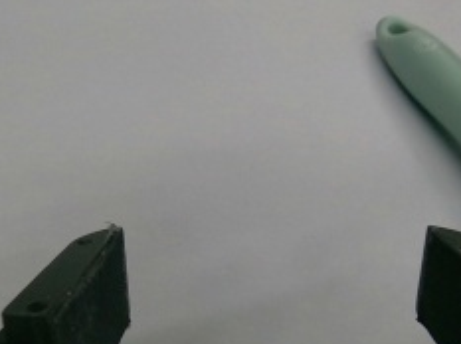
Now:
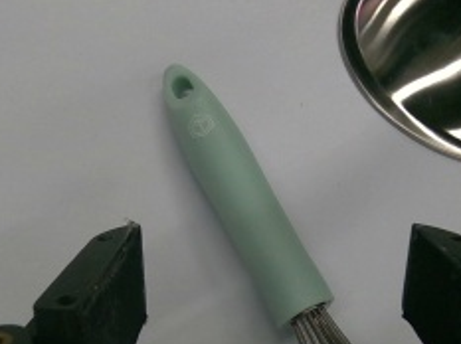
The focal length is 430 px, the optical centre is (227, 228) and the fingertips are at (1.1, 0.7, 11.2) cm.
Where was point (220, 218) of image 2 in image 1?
[438, 119]
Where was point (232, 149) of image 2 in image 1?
[454, 62]
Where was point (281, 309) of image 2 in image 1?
out of view
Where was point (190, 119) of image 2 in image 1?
[413, 43]
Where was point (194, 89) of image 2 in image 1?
[413, 27]
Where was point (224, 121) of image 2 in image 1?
[441, 44]
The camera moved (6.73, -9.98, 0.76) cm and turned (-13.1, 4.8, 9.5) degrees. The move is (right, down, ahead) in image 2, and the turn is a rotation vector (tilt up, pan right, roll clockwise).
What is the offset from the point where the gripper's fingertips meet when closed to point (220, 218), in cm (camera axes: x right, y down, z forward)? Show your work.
Same point in image 1: (438, 119)
Lens distortion: small
With the camera's turn undone = (438, 119) rotated by (13.1, -4.8, -9.5) degrees = (383, -21)
Parallax in y = -21 - 218 = -239 px
Pixels from centre = -21 - 228 = -249 px
Depth = (focal length · move down - pixels from centre · move ahead) / parallax = (430 · (-9.98) - (-249) · 0.76) / (-239) = (-4291.4 - (-189.24)) / (-239) = -4102.16 / (-239) = 17.2 cm
Right of the camera = (x - centre x) · depth / focal length = (220 - 227) · 17.2 / 430 = -0.3 cm
Down from the camera = (y - centre y) · depth / focal length = (218 - 228) · 17.2 / 430 = -0.4 cm
Offset = (right, down, depth) - fingertips = (-0.3, -0.4, 17.2) - (1.1, 0.7, 11.2) = (-1.4, -1.1, 6.0) cm
Between the fingers? no
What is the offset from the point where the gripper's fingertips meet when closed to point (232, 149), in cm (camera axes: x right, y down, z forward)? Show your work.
Same point in image 1: (454, 62)
Lens distortion: small
With the camera's turn undone = (454, 62) rotated by (13.1, -4.8, -9.5) degrees = (395, -92)
Parallax in y = -92 - 149 = -241 px
Pixels from centre = -92 - 228 = -320 px
Depth = (focal length · move down - pixels from centre · move ahead) / parallax = (430 · (-9.98) - (-320) · 0.76) / (-241) = (-4291.4 - (-243.2)) / (-241) = -4048.2 / (-241) = 16.8 cm
Right of the camera = (x - centre x) · depth / focal length = (232 - 227) · 16.8 / 430 = 0.2 cm
Down from the camera = (y - centre y) · depth / focal length = (149 - 228) · 16.8 / 430 = -3.1 cm
Offset = (right, down, depth) - fingertips = (0.2, -3.1, 16.8) - (1.1, 0.7, 11.2) = (-0.9, -3.8, 5.6) cm
Between the fingers? no
